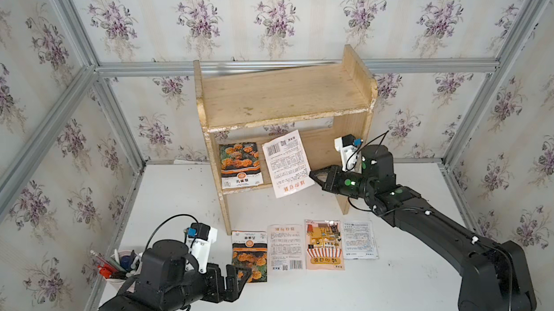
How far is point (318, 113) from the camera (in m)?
0.737
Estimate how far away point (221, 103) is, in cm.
76.4
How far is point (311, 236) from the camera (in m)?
1.019
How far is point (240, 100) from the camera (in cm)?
76.6
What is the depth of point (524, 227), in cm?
92.8
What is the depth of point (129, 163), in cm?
121.2
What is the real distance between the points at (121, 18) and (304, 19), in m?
0.496
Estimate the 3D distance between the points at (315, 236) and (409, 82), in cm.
57.7
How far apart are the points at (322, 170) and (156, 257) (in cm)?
46.1
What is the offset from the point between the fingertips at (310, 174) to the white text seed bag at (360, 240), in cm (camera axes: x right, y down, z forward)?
16.8, 19.7, 15.8
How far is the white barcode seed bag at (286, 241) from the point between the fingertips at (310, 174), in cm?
26.3
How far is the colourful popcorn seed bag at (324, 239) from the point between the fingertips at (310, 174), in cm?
25.8
